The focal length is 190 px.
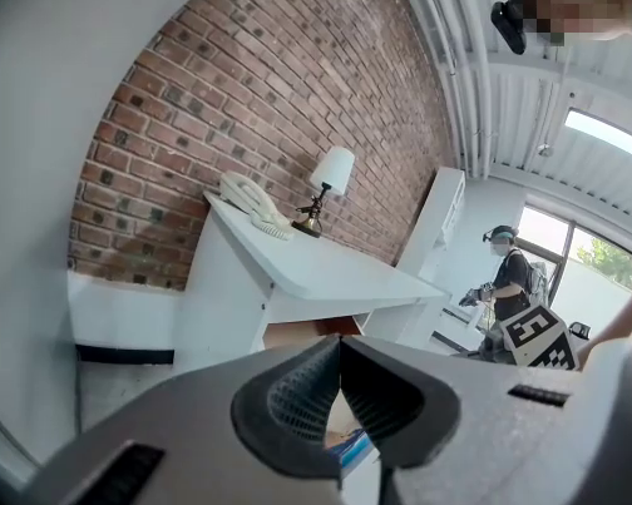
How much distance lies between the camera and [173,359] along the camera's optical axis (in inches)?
25.71

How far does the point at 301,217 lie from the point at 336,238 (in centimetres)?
31.0

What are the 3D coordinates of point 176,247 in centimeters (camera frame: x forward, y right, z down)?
(58.9, -48.7, -1.4)

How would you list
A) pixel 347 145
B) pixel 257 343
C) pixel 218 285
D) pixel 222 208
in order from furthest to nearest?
pixel 347 145
pixel 222 208
pixel 218 285
pixel 257 343

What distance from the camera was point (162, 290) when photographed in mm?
598

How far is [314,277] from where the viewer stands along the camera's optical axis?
0.23 meters

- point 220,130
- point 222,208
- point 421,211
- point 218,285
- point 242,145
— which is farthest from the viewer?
point 421,211

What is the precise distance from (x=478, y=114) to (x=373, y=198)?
5.650 feet

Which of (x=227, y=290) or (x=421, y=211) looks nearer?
(x=227, y=290)

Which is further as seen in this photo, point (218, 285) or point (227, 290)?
point (218, 285)

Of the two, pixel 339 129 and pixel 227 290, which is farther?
pixel 339 129

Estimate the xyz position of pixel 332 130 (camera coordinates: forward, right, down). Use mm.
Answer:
(784, 70, -567)

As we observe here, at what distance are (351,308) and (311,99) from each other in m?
0.80

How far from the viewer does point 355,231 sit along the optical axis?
1206mm

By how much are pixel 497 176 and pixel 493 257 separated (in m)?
1.27

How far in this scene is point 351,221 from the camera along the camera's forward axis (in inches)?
44.88

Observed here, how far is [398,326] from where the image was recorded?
86.3cm

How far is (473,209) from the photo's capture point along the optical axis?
2.25 m

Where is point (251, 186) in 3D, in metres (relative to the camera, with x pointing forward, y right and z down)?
(0.498, -0.181, -0.182)

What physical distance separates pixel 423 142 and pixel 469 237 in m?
1.78

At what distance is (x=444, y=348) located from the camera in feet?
7.06

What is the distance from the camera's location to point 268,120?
1.977 feet

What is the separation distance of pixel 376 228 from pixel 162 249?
1.28 m
